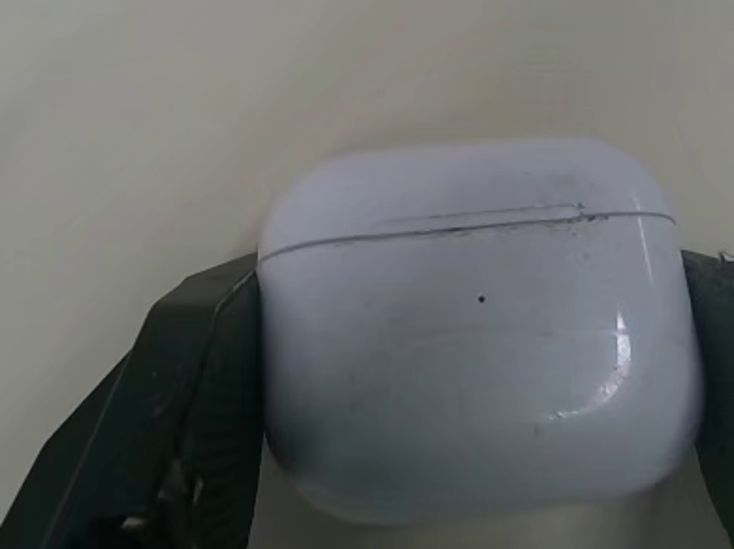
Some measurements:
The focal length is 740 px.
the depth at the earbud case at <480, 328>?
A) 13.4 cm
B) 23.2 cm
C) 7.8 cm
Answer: C) 7.8 cm
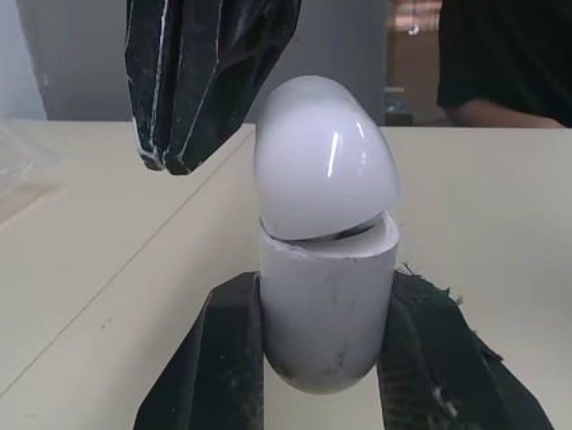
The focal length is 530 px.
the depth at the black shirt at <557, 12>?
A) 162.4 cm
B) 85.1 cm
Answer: B) 85.1 cm
